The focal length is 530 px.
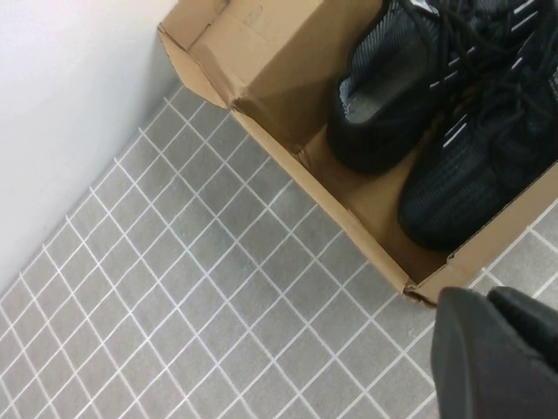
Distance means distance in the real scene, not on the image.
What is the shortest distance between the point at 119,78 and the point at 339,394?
1.344ft

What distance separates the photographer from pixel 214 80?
494mm

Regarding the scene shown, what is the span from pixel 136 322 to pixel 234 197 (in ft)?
0.59

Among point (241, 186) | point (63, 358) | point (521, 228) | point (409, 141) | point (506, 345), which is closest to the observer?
point (506, 345)

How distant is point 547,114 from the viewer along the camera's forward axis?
380 mm

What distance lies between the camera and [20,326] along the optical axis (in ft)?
2.20

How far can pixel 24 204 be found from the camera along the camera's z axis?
24.73 inches

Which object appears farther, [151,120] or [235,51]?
[151,120]

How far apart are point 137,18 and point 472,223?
1.307 ft

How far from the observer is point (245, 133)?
58.6 cm

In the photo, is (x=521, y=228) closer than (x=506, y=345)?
No

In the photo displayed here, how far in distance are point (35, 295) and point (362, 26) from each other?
0.50 m

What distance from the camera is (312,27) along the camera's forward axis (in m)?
0.44

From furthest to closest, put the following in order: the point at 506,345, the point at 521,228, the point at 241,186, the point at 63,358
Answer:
the point at 63,358, the point at 241,186, the point at 521,228, the point at 506,345

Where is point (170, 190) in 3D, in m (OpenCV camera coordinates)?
(-0.122, -0.035, 0.614)

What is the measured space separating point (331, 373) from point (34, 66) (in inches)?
16.17

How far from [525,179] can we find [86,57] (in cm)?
43.6

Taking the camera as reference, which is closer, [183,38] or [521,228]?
[521,228]

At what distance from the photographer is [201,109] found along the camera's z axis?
2.040 ft

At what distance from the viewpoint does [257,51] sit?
459 mm

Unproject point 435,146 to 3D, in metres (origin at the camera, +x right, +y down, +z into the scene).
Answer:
(0.135, -0.063, 0.448)

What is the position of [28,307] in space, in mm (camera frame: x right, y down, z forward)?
(-311, 109, 672)

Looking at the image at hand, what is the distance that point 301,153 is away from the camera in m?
0.54
